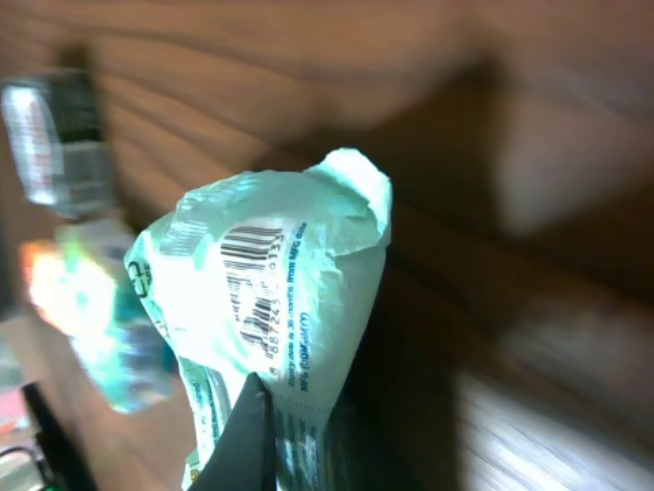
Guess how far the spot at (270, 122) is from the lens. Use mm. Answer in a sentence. The estimated depth of the spot at (270, 122) from the camera is 116mm.
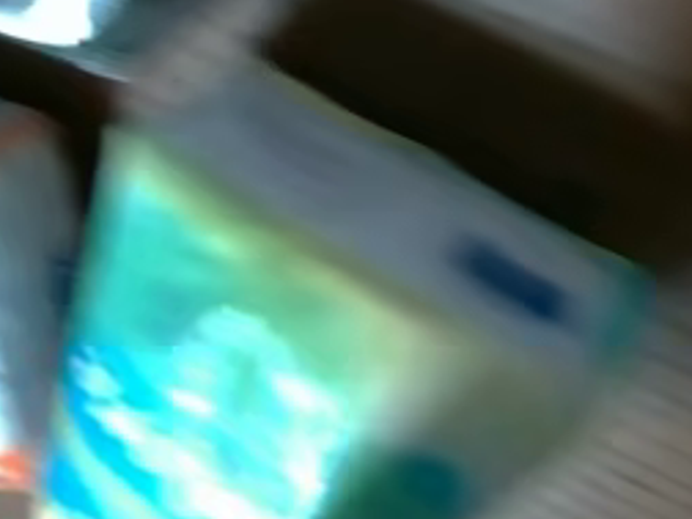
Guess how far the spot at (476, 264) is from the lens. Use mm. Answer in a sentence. The estimated depth of the spot at (476, 264) from the camera is 83mm.
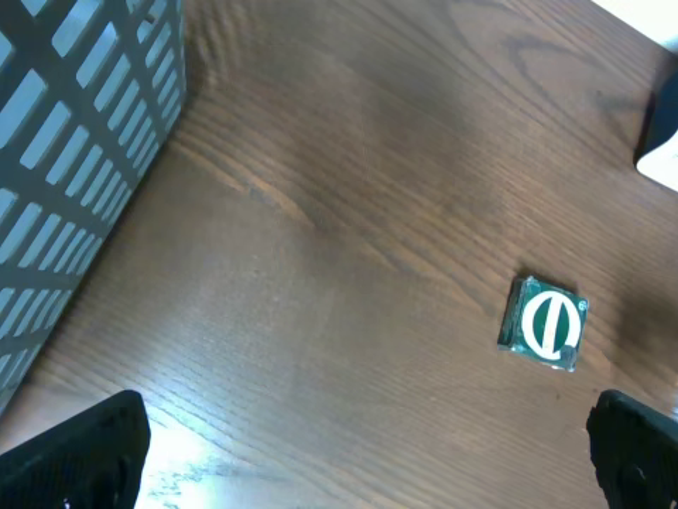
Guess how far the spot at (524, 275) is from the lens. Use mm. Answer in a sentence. The estimated depth of the spot at (524, 275) from the camera is 402mm.
